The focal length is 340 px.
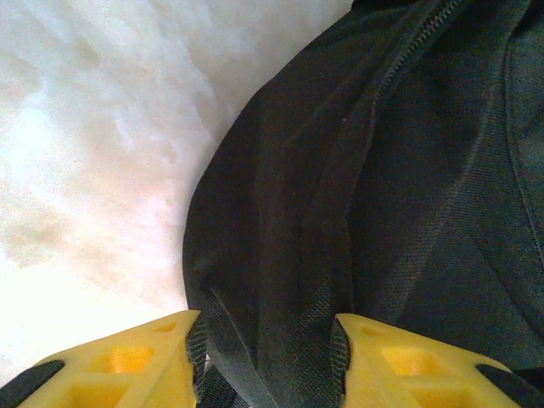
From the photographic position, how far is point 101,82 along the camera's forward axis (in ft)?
0.49

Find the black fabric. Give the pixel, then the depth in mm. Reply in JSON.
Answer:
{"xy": [408, 187], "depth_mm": 156}

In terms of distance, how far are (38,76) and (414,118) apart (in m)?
0.18

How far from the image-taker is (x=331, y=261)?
4.01 inches

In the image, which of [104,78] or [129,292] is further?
[129,292]

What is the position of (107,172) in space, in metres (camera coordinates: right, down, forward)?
(-0.076, -0.016, 0.159)

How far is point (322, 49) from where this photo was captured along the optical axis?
0.566ft

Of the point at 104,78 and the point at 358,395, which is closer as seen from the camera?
the point at 358,395

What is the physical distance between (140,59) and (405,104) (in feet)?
0.44

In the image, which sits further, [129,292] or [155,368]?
[129,292]

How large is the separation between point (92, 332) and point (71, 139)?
9.8 cm

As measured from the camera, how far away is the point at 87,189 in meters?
0.16

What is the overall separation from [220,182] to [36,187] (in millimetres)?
82

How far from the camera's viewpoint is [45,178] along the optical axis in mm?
149

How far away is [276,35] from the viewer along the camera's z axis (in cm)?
18.3

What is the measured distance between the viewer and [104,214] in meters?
0.16

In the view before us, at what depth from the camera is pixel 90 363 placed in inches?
2.50

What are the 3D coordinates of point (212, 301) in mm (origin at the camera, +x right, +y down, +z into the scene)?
(-24, 42, 148)
